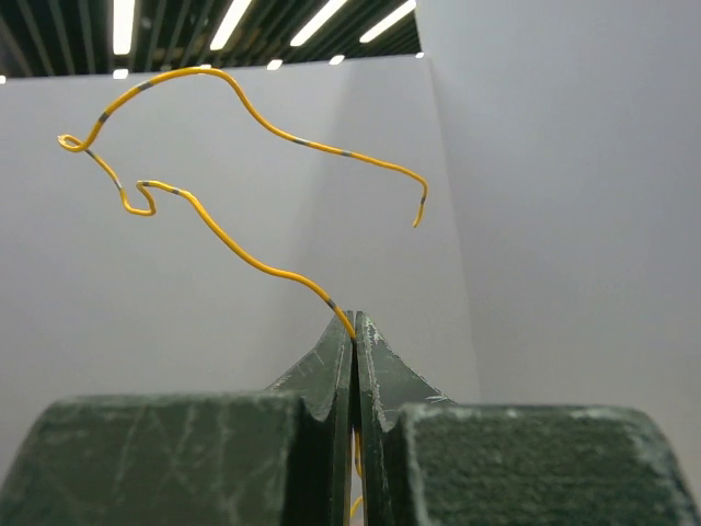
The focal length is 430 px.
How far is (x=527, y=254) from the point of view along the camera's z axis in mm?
875

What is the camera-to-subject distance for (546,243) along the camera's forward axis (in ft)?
2.722

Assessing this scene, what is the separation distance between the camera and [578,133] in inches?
28.26

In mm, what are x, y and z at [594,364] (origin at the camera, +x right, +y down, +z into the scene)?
(445, 179, 809)

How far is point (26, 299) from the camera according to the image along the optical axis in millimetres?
634

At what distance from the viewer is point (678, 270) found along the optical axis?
2.116ft

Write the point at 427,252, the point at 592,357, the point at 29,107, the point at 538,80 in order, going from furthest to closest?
the point at 427,252, the point at 592,357, the point at 538,80, the point at 29,107

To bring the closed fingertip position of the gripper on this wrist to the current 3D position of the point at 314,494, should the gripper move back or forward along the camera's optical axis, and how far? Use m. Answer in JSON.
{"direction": "back", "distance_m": 0.095}

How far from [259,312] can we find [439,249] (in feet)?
1.448

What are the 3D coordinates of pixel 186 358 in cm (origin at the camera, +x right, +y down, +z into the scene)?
(-30.0, 15.5, 74.6)

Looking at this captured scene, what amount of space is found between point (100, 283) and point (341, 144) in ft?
1.634

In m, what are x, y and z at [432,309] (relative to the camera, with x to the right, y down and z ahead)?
(0.170, 0.093, 1.008)

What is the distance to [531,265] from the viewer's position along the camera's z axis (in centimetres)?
87.2

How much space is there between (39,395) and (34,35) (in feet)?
8.810

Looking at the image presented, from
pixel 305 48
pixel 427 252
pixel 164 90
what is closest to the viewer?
pixel 164 90

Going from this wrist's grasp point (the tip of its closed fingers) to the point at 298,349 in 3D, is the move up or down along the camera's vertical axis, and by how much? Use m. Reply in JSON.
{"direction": "down", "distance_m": 0.138}

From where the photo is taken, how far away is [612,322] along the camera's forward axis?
75.6 cm

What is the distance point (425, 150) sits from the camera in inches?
37.83

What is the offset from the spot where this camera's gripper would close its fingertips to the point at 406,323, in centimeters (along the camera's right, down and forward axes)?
(10.9, 10.4, 82.5)

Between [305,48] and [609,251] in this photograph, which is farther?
[305,48]

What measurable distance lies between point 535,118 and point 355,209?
377 mm

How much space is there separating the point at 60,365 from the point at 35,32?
264.3 cm

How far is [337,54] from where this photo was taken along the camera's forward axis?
10.566 feet

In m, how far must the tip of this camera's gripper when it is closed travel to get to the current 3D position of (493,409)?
0.117

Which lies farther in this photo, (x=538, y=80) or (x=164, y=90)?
(x=538, y=80)

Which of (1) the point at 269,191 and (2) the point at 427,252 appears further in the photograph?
(2) the point at 427,252

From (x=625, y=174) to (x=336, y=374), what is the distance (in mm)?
740
